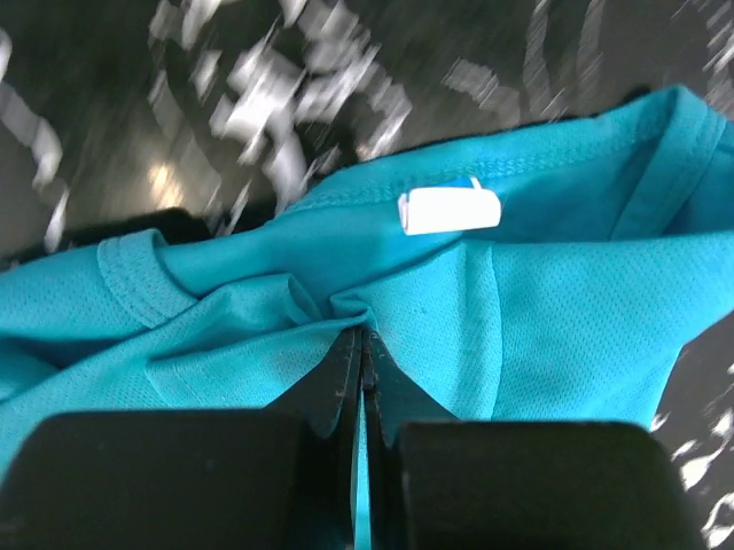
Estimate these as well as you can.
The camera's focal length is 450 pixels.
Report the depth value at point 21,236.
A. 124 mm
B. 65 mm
A. 124 mm
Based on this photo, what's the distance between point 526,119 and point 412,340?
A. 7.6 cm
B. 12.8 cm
A. 7.6 cm
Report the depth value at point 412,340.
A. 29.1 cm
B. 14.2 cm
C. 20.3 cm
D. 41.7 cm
B. 14.2 cm
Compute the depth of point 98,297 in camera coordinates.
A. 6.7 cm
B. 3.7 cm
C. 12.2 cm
C. 12.2 cm
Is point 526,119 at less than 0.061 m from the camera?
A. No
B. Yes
A. No
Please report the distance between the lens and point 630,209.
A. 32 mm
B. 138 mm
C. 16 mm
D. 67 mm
B. 138 mm
